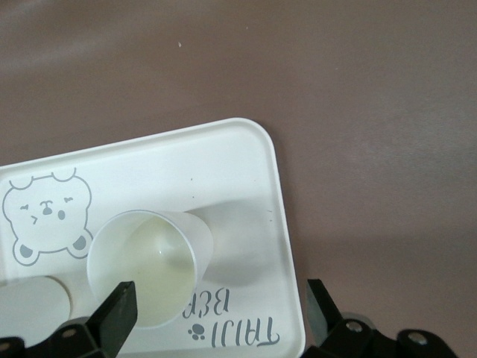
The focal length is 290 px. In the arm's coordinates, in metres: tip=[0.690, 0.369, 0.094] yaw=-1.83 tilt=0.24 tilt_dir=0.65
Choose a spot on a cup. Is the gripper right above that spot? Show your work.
Cup: pixel (159, 250)
Where the gripper would land: (247, 250)
Offset right in the image ≈ -0.083 m
Offset up in the image ≈ -0.002 m
Image right, in the arm's axes = (cos(yaw), sin(yaw)) = (cos(-1.83), sin(-1.83)) = (-0.256, -0.967)
Image up, in the arm's axes = (-sin(yaw), cos(yaw)) = (0.967, -0.256)
Move = offset right · image right + offset up · image up = -0.083 · (-0.256, -0.967) + (-0.002) · (0.967, -0.256) = (0.019, 0.081) m
Goal = tip + move = (0.690, 0.369) + (0.019, 0.081) = (0.709, 0.450) m
Length of the move = √(0.019² + 0.081²) = 0.083 m
Lined up (within 0.02 m)? 0.083 ≥ 0.02, so no
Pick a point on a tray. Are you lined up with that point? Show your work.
Tray: pixel (212, 171)
Where the gripper would land: (247, 250)
Offset right in the image ≈ -0.030 m
Offset up in the image ≈ 0.072 m
Image right, in the arm's axes = (cos(yaw), sin(yaw)) = (cos(-1.83), sin(-1.83)) = (-0.256, -0.967)
Image up, in the arm's axes = (-sin(yaw), cos(yaw)) = (0.967, -0.256)
Move = offset right · image right + offset up · image up = -0.030 · (-0.256, -0.967) + 0.072 · (0.967, -0.256) = (0.077, 0.011) m
Goal = tip + move = (0.690, 0.369) + (0.077, 0.011) = (0.767, 0.380) m
Length of the move = √(0.077² + 0.011²) = 0.078 m
Lined up (within 0.02 m)? 0.078 ≥ 0.02, so no
